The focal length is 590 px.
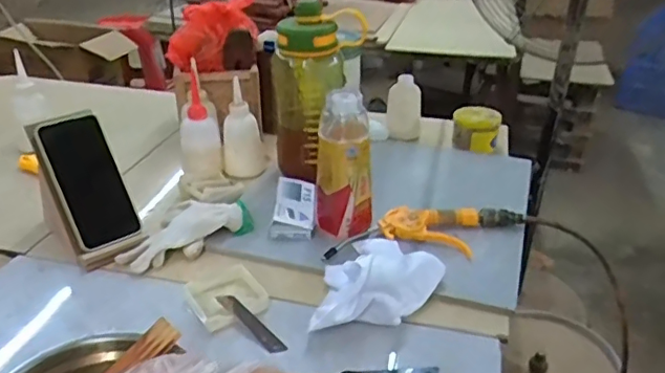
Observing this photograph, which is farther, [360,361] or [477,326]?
[477,326]

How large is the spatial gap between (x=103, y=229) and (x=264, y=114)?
0.411 metres

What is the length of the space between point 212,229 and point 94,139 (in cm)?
19.2

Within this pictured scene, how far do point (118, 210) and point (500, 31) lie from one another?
3.089 feet

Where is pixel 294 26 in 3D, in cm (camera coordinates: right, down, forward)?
(-5.3, -22.0, 80.5)

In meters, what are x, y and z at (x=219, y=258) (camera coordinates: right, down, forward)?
(-0.142, 0.090, 0.737)

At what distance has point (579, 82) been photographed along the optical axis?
8.772 feet

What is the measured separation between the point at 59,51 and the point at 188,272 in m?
1.900

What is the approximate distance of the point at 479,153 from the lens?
3.376ft

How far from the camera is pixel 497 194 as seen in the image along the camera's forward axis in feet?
3.076

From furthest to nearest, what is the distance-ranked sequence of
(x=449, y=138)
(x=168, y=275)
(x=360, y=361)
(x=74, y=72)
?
1. (x=74, y=72)
2. (x=449, y=138)
3. (x=168, y=275)
4. (x=360, y=361)

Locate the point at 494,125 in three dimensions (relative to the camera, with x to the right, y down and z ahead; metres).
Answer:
(0.281, -0.107, 1.018)

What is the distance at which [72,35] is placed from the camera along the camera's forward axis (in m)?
2.448

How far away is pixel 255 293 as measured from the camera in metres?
0.679

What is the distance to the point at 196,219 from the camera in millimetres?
761

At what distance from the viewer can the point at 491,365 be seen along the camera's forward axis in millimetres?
585

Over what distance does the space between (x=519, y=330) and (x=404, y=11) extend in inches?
58.59

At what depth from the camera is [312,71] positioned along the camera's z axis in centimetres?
84.5

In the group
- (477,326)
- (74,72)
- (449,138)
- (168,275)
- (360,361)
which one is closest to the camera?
(360,361)

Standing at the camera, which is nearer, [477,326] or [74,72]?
[477,326]

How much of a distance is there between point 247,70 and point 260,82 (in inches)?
1.28

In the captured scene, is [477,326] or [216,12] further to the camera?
[216,12]

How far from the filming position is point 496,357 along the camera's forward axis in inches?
23.38
